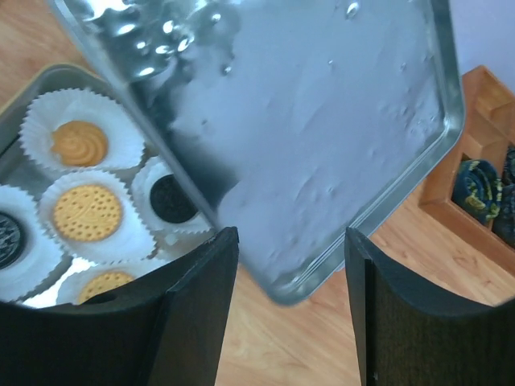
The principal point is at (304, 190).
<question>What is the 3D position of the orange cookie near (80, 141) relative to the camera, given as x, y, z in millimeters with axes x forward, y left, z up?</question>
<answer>(294, 191, 43)</answer>
